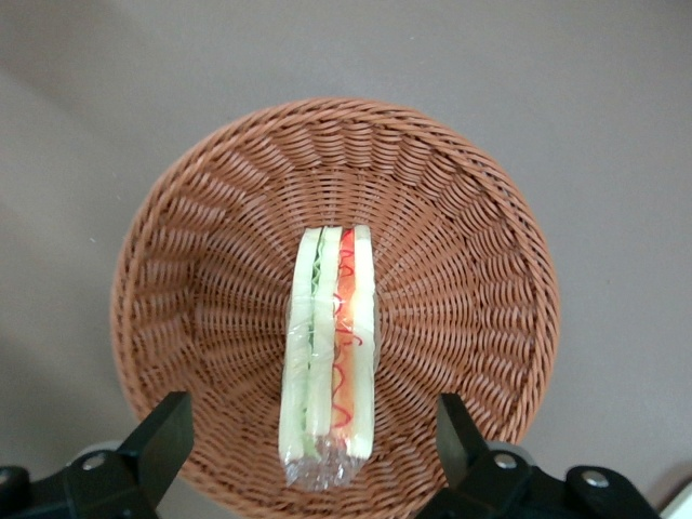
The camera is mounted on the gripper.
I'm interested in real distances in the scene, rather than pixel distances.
Compute the norm of the vector from the spot at pixel (399, 31) to the spot at pixel (233, 350).
=> Around 27 centimetres
Give the depth of the basket near (454, 216) relative to the camera.
=> Around 31 centimetres
Depth reading at the spot at pixel (399, 31)?
=> Around 31 centimetres
For this image, is the spot at pixel (133, 145) less than 19 centimetres away from the camera?
=> No
what is distance between the basket near (454, 216) and the spot at pixel (16, 388)
=> Around 36 centimetres
Distance of the spot at pixel (627, 254) from the lens?
=> Around 33 centimetres
Give me the depth of the spot at pixel (292, 75).
=> Around 31 centimetres
